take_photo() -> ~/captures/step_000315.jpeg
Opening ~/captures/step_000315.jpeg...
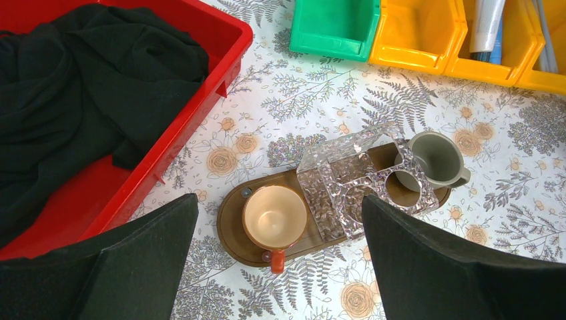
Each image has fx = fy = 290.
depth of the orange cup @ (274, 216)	28.1 cm
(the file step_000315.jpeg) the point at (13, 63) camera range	31.6 cm
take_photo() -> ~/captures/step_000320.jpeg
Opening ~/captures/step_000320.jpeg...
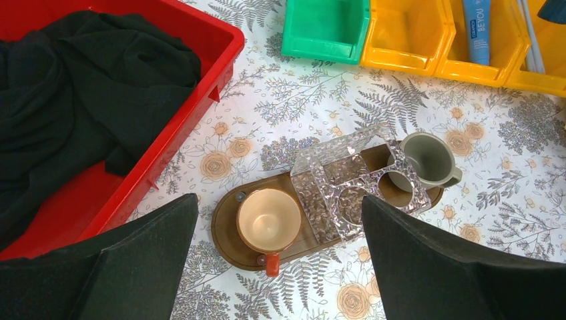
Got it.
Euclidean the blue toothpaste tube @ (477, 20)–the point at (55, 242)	68.3 cm
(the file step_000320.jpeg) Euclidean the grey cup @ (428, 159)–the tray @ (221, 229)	26.8 cm
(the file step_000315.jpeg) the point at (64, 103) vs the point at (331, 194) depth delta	5.1 cm
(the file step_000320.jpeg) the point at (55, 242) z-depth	31.4 cm
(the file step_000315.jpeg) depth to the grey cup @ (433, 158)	36.0 cm
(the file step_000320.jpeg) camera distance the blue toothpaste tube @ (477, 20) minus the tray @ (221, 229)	15.3 cm
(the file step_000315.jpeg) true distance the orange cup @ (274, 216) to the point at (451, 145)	22.4 cm
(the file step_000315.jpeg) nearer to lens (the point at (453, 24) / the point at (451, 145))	the point at (451, 145)
